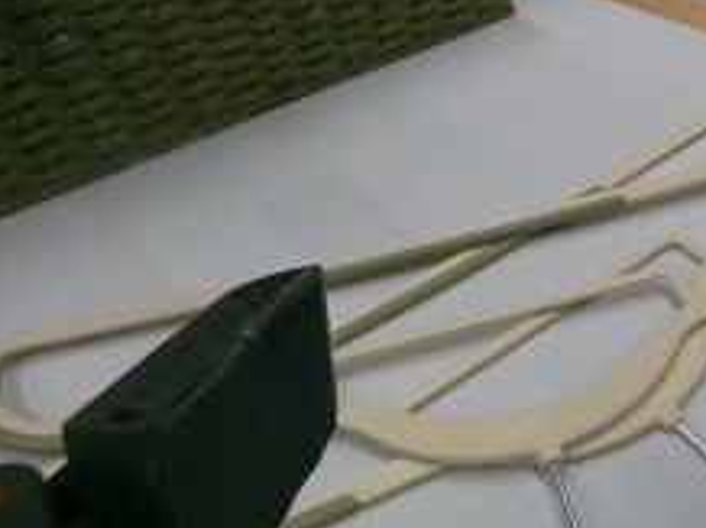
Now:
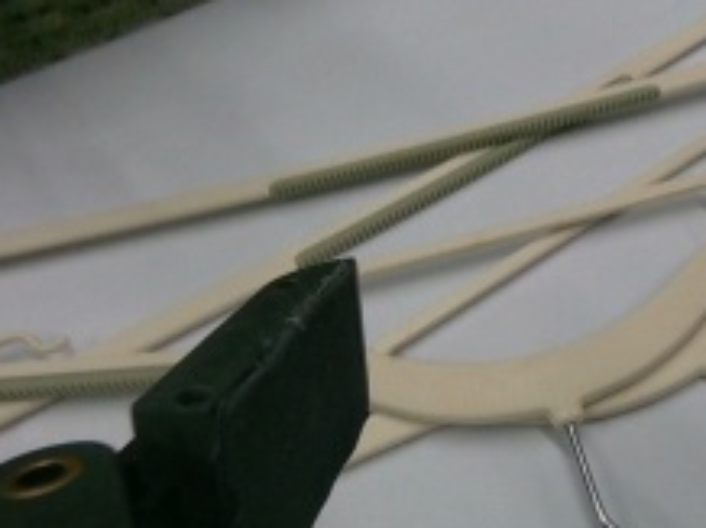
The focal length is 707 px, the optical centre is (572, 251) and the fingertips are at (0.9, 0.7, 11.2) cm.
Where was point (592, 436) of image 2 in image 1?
[572, 473]
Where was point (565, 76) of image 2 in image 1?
[547, 186]
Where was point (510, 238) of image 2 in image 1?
[504, 318]
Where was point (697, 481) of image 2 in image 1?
[653, 506]
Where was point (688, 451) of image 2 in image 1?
[646, 484]
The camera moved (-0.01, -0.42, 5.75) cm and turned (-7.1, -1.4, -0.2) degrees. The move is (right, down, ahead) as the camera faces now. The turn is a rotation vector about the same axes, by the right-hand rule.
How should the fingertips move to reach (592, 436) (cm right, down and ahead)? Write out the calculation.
Same point in image 1: (572, 473)
Lens distortion: small
Without the rotation = (572, 473) rotated by (7.1, 1.4, 0.2) degrees = (588, 380)
Parallax in y = 380 − 436 = -56 px
Pixels from centre = 380 − 251 = 129 px
Depth = (focal length × move down − pixels from centre × move ahead) ÷ parallax = (707 × (-0.42) − 129 × 5.75) ÷ (-56) = (-296.94 − 741.75) ÷ (-56) = -1038.69 ÷ (-56) = 18.5 cm
Right of the camera = (x − centre x) × depth ÷ focal length = (592 − 572) × 18.5 ÷ 707 = 0.5 cm
Down from the camera = (y − centre y) × depth ÷ focal length = (436 − 251) × 18.5 ÷ 707 = 4.8 cm
From the fingertips = (right, down, depth) − fingertips = (0.5, 4.8, 18.5) − (0.9, 0.7, 11.2) = (-0.4, 4.1, 7.3) cm
Would closing now pinch that exact spot? no
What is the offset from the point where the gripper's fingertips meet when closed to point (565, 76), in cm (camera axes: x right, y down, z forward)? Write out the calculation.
Same point in image 1: (547, 186)
Lens distortion: small
Without the rotation = (547, 186) rotated by (7.1, 1.4, 0.2) degrees = (564, 96)
Parallax in y = 96 − 76 = 20 px
Pixels from centre = 96 − 251 = -155 px
Depth = (focal length × move down − pixels from centre × move ahead) ÷ parallax = (707 × (-0.42) − (-155) × 5.75) ÷ 20 = (-296.94 − (-891.25)) ÷ 20 = 594.31 ÷ 20 = 29.7 cm
Right of the camera = (x − centre x) × depth ÷ focal length = (565 − 572) × 29.7 ÷ 707 = -0.3 cm
Down from the camera = (y − centre y) × depth ÷ focal length = (76 − 251) × 29.7 ÷ 707 = -7.4 cm
From the fingertips = (right, down, depth) − fingertips = (-0.3, -7.4, 29.7) − (0.9, 0.7, 11.2) = (-1.2, -8.1, 18.5) cm
Would closing now pinch that exact spot? no
